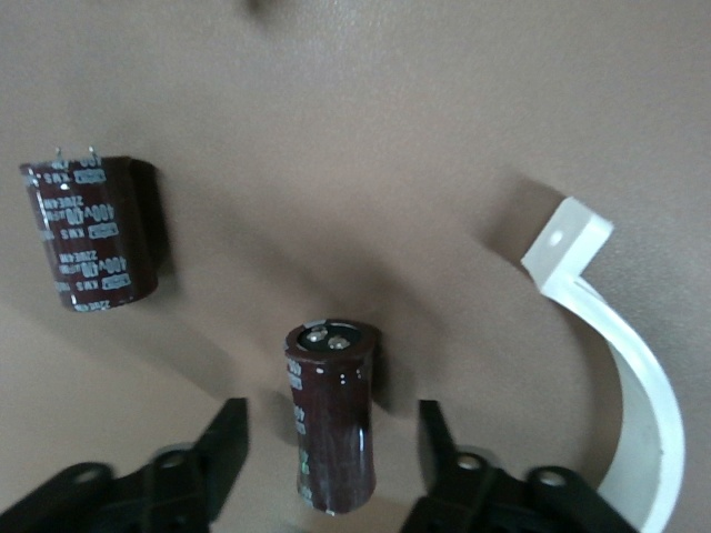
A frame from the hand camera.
Which of the capacitor at [329, 352] or the white curved bracket at [640, 485] leaves more empty space between itself and the top of the image?
the white curved bracket
Tracing a straight line with your finger from the capacitor at [329, 352] toward the white curved bracket at [640, 485], do you move right or left?
right
